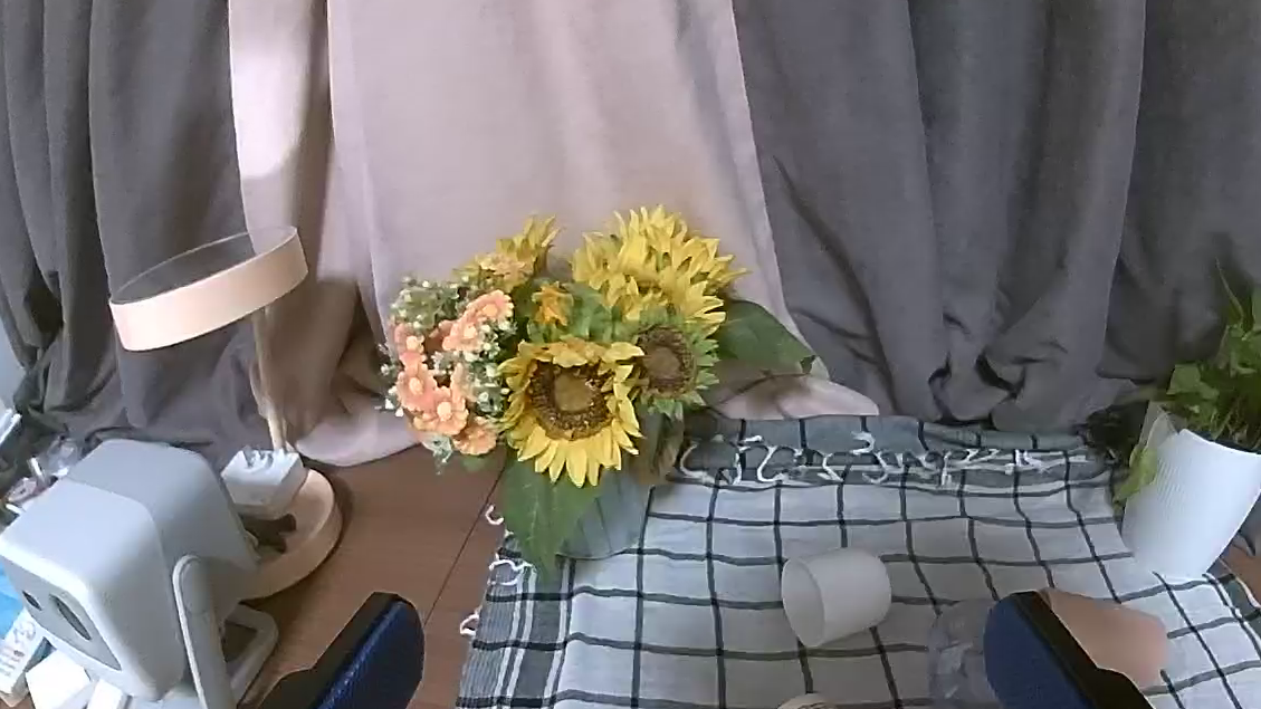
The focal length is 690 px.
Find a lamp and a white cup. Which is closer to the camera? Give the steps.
Lamp: pixel (222, 283), depth ≈ 38.9 cm
White cup: pixel (837, 594), depth ≈ 46.1 cm
Comparison: 38.9 < 46.1
Closer to the camera: lamp
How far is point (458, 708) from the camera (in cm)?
42.6
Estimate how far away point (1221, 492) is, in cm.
45.7
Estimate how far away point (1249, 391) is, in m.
0.43
